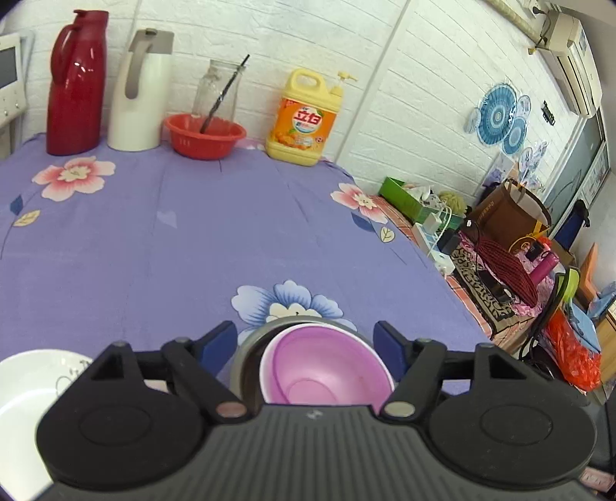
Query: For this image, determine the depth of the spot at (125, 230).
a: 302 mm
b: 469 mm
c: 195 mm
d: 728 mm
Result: a
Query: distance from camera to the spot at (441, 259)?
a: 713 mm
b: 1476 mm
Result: a
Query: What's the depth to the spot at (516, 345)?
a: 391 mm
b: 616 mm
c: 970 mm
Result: c
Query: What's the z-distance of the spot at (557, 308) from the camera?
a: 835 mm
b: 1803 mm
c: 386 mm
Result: a
